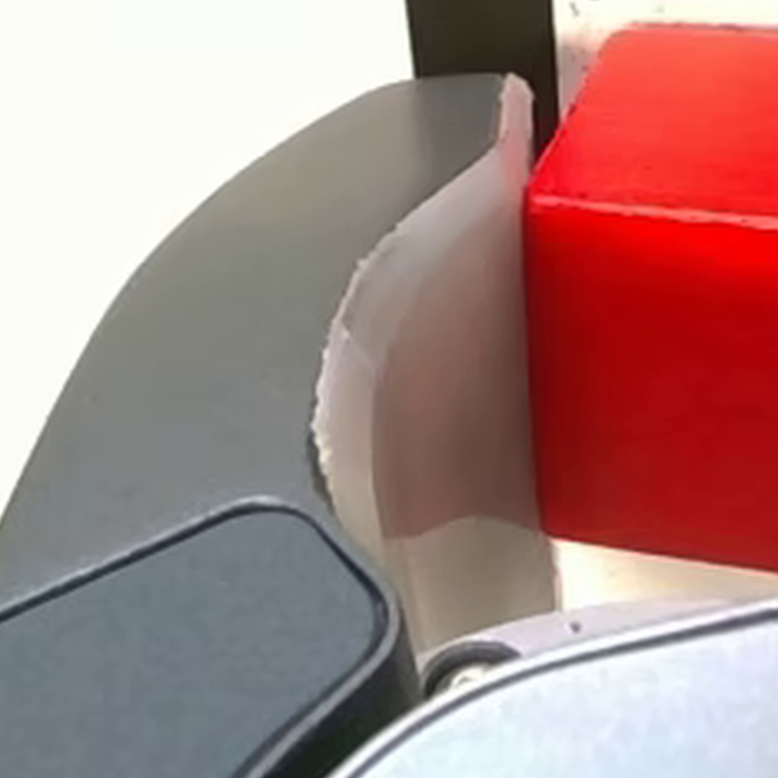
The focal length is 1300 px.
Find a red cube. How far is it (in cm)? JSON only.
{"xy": [763, 207], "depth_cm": 11.2}
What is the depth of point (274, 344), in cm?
8.8
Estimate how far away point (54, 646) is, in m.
0.070
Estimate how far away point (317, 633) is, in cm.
6.8
